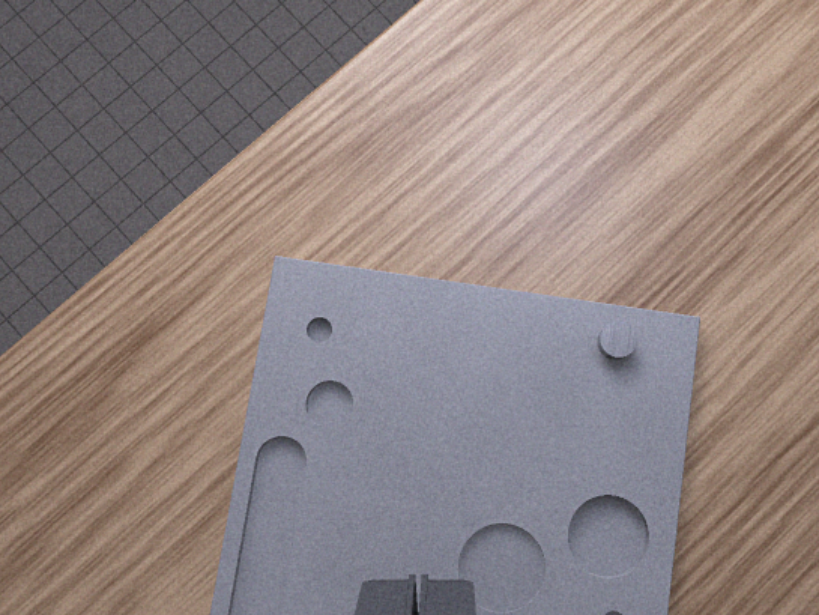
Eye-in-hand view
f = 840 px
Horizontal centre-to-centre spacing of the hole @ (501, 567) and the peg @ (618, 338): 3.8 inches
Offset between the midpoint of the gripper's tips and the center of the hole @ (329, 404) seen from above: 2.6 inches
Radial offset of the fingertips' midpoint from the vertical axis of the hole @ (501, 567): 1.0 inches
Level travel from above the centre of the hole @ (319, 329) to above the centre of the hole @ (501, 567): 4.5 inches
